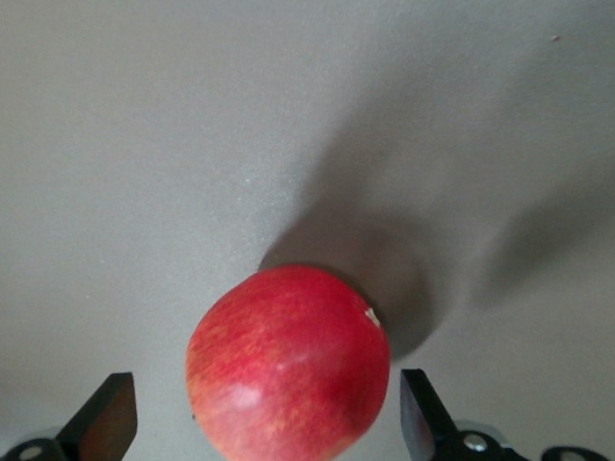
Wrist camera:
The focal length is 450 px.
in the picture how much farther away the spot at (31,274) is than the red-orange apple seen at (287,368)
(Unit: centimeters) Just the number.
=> 11.2
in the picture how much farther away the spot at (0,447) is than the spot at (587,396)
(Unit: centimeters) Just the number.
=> 16.0
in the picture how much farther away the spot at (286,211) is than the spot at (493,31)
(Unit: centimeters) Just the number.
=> 4.6
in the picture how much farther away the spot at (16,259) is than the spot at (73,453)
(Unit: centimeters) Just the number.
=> 13.7
